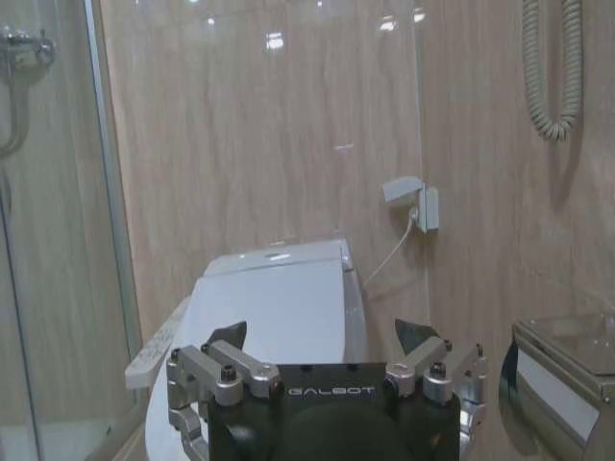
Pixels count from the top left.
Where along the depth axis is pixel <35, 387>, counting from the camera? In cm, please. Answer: 80.6
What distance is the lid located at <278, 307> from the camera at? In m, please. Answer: 0.689
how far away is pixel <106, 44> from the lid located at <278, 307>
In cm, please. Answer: 100.9
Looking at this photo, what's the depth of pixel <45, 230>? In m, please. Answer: 0.878
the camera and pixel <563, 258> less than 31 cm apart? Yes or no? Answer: No
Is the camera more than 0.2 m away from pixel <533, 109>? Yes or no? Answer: Yes
